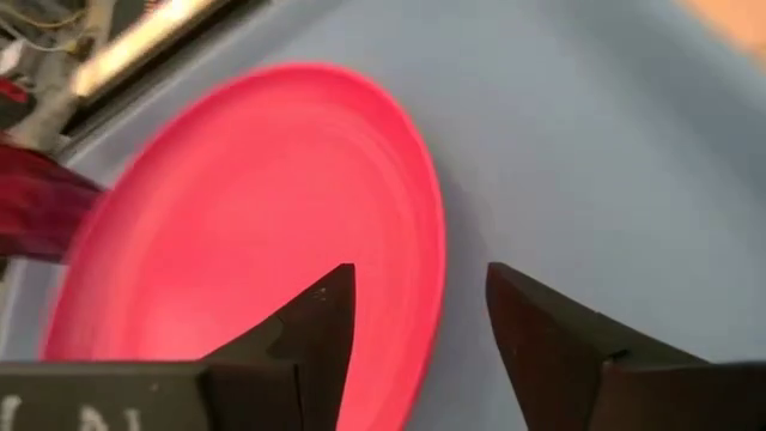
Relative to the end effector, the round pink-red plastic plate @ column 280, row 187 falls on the left.
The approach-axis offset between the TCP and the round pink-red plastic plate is 12 centimeters.
